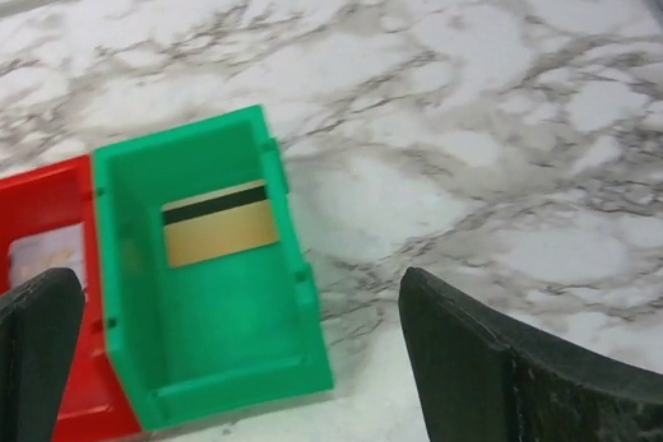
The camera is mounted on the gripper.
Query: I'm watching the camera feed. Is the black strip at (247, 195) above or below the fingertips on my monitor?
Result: above
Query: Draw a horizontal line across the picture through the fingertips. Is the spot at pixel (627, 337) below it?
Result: yes
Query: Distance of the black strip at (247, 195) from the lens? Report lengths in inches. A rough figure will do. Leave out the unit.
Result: 16
